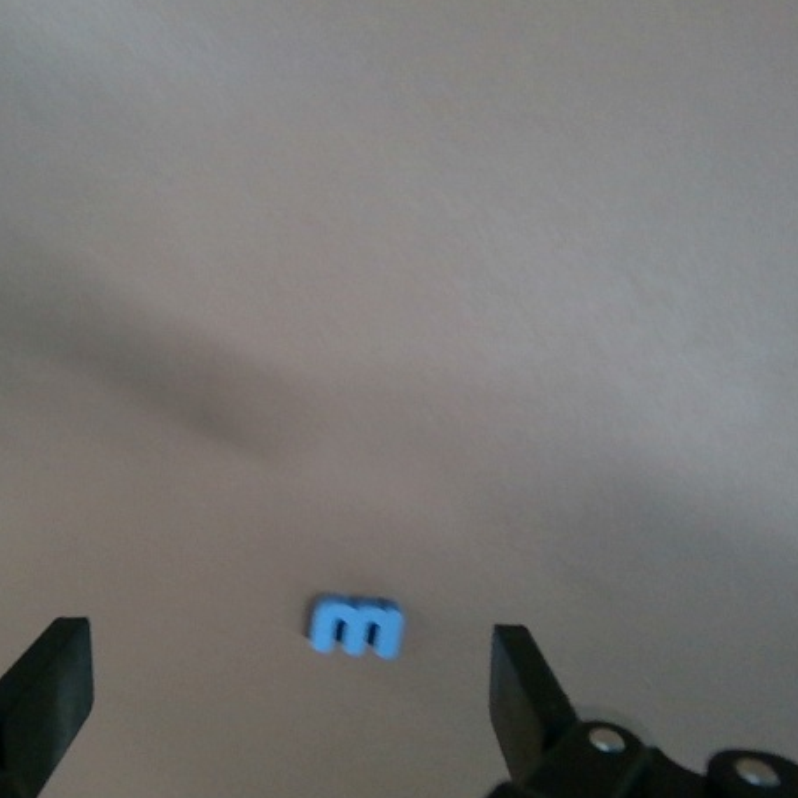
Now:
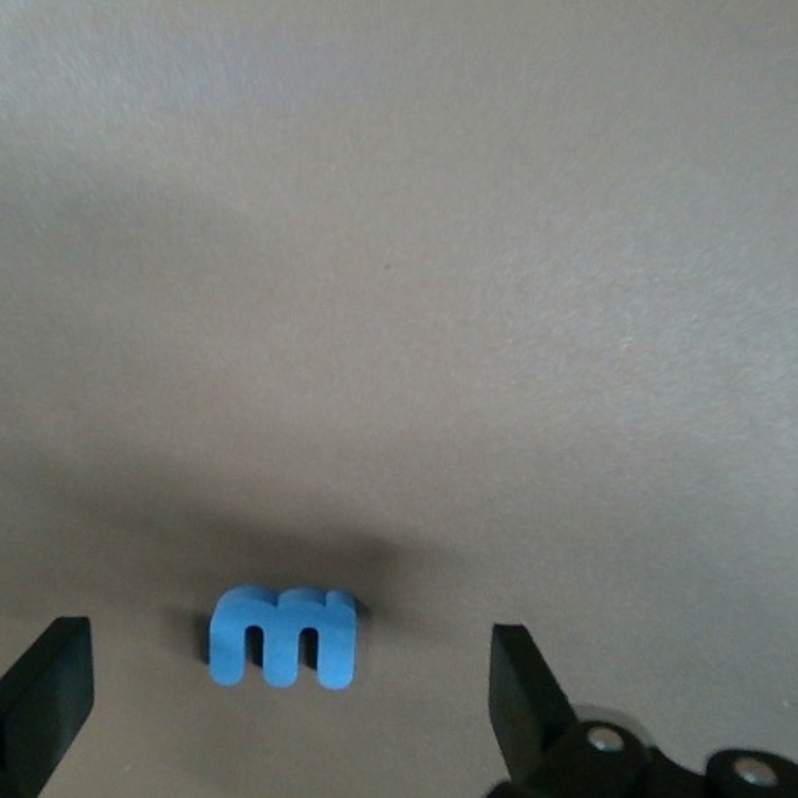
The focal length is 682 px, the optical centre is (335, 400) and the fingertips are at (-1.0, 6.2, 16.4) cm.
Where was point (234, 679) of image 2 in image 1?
[326, 649]
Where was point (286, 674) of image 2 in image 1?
[357, 648]
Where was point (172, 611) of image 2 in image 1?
[290, 605]
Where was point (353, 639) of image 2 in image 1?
[399, 630]
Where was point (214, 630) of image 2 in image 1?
[316, 620]
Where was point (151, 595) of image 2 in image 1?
[278, 596]
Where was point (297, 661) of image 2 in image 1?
[364, 641]
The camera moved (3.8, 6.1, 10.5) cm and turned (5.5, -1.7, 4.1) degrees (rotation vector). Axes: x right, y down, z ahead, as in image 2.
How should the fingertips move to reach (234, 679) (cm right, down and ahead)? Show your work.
In image 1: (326, 649)
Lens distortion: small
Without the rotation = (326, 649) rotated by (-5.5, 1.7, -4.1) degrees = (367, 725)
Disparity in x = 367 - 234 = 133 px
Pixels from centre = 367 - 335 = 32 px
Depth = (focal length · move right - pixels from centre · move ahead) / disparity = (682 · 3.8 - 32 · 10.5) / 133 = (2591.6 - 336) / 133 = 2255.6 / 133 = 17.0 cm
Right of the camera = (x - centre x) · depth / focal length = (234 - 335) · 17.0 / 682 = -2.5 cm
Down from the camera = (y - centre y) · depth / focal length = (679 - 400) · 17.0 / 682 = 7.0 cm
Offset = (right, down, depth) - fingertips = (-2.5, 7.0, 17.0) - (-1.0, 6.2, 16.4) = (-1.5, 0.8, 0.6) cm
Is that point where the fingertips would close? yes
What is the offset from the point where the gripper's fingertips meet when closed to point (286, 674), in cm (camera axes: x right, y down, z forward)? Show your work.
In image 1: (357, 648)
Lens distortion: small
Without the rotation = (357, 648) rotated by (-5.5, 1.7, -4.1) degrees = (399, 722)
Disparity in x = 399 - 286 = 113 px
Pixels from centre = 399 - 335 = 64 px
Depth = (focal length · move right - pixels from centre · move ahead) / disparity = (682 · 3.8 - 64 · 10.5) / 113 = (2591.6 - 672) / 113 = 1919.6 / 113 = 17.0 cm
Right of the camera = (x - centre x) · depth / focal length = (286 - 335) · 17.0 / 682 = -1.2 cm
Down from the camera = (y - centre y) · depth / focal length = (674 - 400) · 17.0 / 682 = 6.8 cm
Offset = (right, down, depth) - fingertips = (-1.2, 6.8, 17.0) - (-1.0, 6.2, 16.4) = (-0.2, 0.6, 0.6) cm
Is that point where the fingertips would close? maybe
